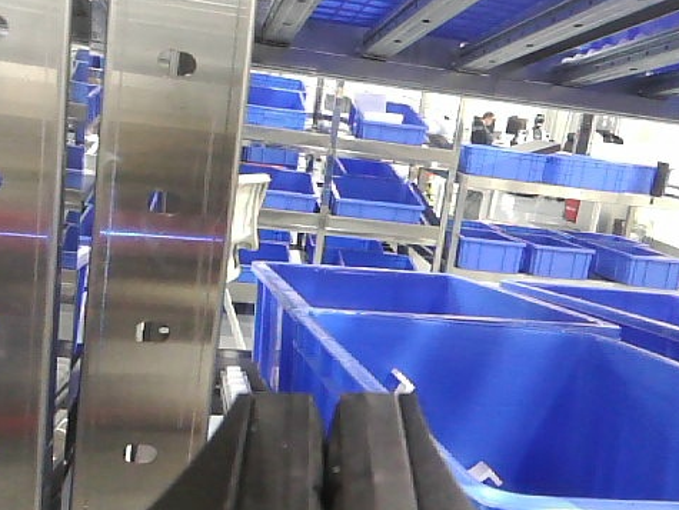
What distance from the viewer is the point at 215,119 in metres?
0.234

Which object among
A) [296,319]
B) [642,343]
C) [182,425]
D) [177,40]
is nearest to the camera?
[177,40]

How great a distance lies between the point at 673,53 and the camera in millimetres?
843

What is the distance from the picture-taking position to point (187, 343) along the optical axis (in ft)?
0.828

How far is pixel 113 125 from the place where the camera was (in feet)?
0.746

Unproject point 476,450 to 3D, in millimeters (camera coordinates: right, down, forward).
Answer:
(133, 190, 699)

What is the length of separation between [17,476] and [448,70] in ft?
2.948

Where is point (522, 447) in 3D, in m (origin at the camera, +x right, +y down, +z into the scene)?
(0.179, 0.190, 0.710)

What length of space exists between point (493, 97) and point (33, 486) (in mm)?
971

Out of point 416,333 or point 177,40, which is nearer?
point 177,40

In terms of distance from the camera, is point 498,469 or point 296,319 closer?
point 296,319

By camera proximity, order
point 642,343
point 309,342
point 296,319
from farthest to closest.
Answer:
point 642,343
point 296,319
point 309,342

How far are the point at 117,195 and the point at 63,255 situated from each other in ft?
0.105

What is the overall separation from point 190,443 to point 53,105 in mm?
131

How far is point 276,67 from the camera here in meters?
1.005

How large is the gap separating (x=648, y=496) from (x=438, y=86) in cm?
64.8

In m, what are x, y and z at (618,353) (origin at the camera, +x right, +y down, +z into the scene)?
(0.252, 0.089, 0.658)

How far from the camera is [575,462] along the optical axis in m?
0.690

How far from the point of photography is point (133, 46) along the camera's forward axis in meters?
0.223

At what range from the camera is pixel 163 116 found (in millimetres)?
230

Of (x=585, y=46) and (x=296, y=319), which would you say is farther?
(x=585, y=46)

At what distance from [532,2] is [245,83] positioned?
62.2 cm

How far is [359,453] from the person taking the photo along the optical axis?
0.318 feet
